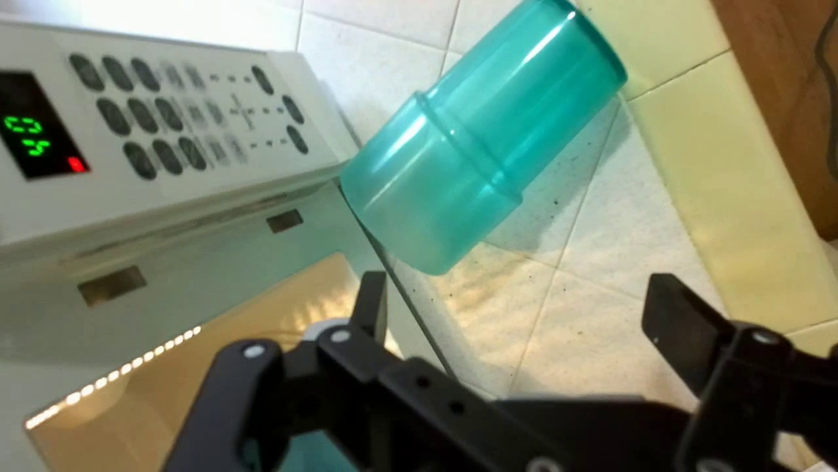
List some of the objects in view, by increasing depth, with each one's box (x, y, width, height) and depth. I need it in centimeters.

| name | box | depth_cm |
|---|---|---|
| white microwave | [0, 20, 384, 450] | 18.3 |
| teal plastic cup | [340, 0, 287, 275] | 23.6 |

